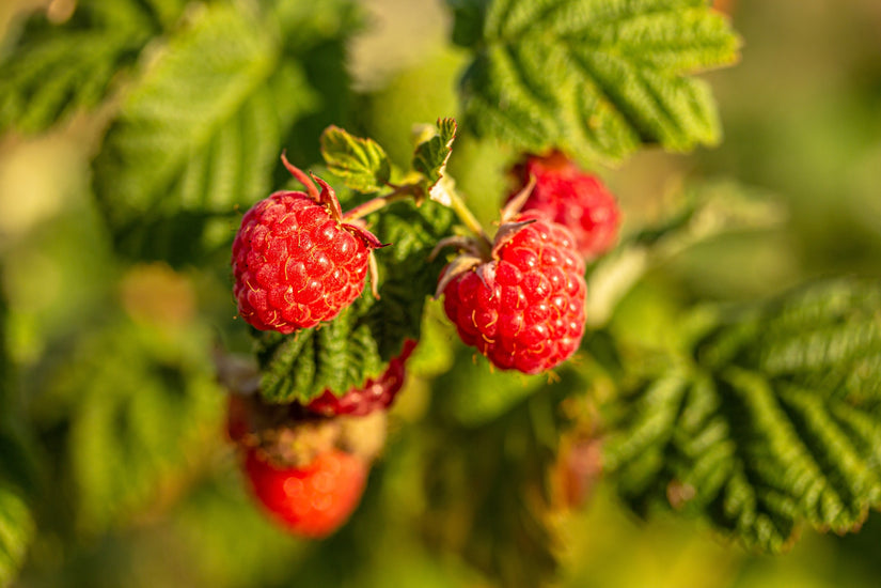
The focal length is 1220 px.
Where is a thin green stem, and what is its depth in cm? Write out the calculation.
Location: (469, 218)
Edge pixels: (447, 191), (491, 248)
Size in pixels = sqrt((491 - 447)^2 + (248 - 191)^2) = 72 px
Actual size: about 1.0 cm
Distance from the camera = focal length * actual size / size in pixels = 1220 * 1.0 / 72 = 16.9 cm
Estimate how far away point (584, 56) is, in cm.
20.3
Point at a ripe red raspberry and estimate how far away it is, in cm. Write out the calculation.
Location: (298, 259)
Edge pixels: (262, 329), (332, 190)
Size in pixels = sqrt((332 - 262)^2 + (329 - 190)^2) = 156 px
Actual size: about 2.0 cm
Distance from the camera = focal length * actual size / size in pixels = 1220 * 2.0 / 156 = 15.6 cm
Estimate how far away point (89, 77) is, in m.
0.229
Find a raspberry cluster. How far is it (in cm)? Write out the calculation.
Location: (477, 298)
Edge pixels: (231, 433), (602, 189)
Size in pixels = sqrt((602 - 231)^2 + (433 - 189)^2) = 444 px
Actual size: about 6.1 cm
Distance from the camera = focal length * actual size / size in pixels = 1220 * 6.1 / 444 = 16.8 cm
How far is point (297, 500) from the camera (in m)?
0.233
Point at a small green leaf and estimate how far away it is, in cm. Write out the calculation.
Location: (364, 318)
Edge pixels: (283, 401), (452, 215)
Size in pixels = sqrt((452 - 283)^2 + (401 - 215)^2) = 251 px
Actual size: about 3.5 cm
Distance from the camera = focal length * actual size / size in pixels = 1220 * 3.5 / 251 = 17.0 cm
